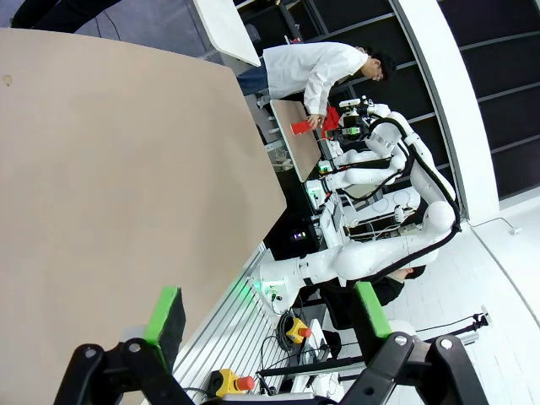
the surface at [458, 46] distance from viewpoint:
3256 mm
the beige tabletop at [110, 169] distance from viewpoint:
445 mm
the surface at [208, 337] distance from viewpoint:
736 mm
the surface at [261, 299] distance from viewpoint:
1065 mm
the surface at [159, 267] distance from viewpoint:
486 mm
